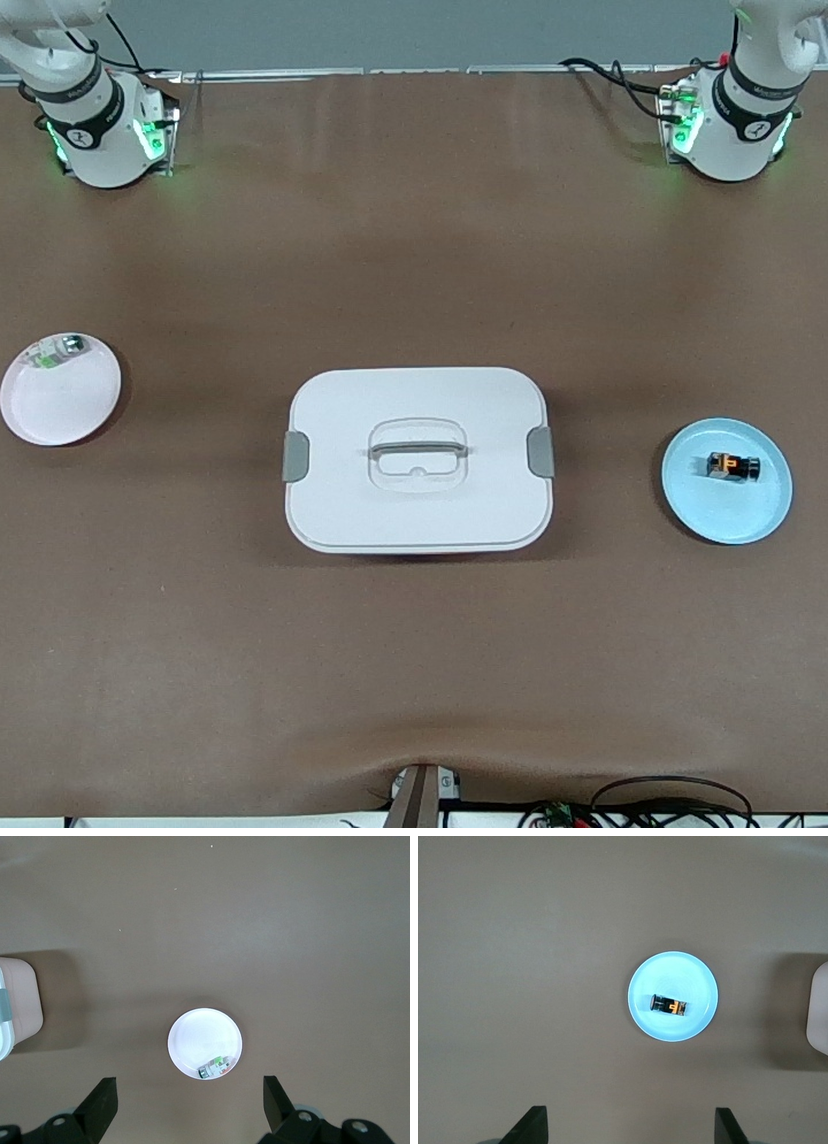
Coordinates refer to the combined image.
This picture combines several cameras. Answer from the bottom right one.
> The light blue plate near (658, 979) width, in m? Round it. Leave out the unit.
0.19
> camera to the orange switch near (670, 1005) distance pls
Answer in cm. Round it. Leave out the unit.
57
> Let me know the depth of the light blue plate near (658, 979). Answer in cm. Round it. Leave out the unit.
60
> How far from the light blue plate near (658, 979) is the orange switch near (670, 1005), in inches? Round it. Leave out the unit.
3
